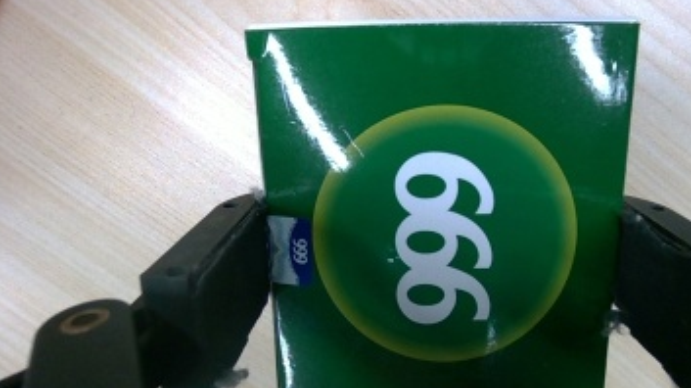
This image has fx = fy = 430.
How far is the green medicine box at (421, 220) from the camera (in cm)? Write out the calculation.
True span ~ 6.4 cm
Edge pixels: (271, 220), (617, 220)
Apparent span = 617 - 271 = 346 px
Depth = focal length * true span / apparent span = 430 * 6.4 / 346 = 8.0 cm
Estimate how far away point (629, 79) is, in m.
0.071
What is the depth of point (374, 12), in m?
0.151
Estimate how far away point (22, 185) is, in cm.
17.0
